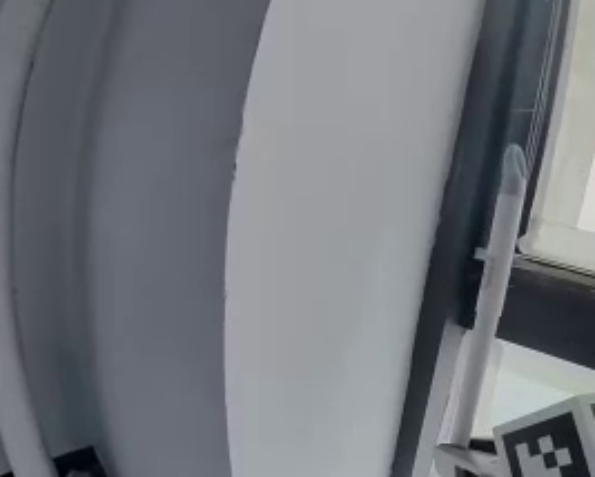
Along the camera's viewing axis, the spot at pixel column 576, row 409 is 11 centimeters out.
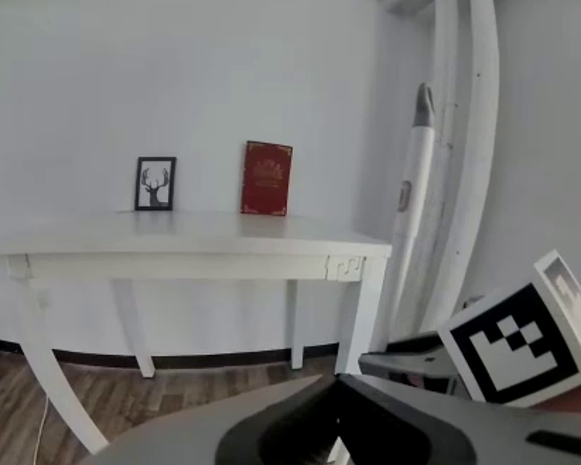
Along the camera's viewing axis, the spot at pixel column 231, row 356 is 91 centimeters out.
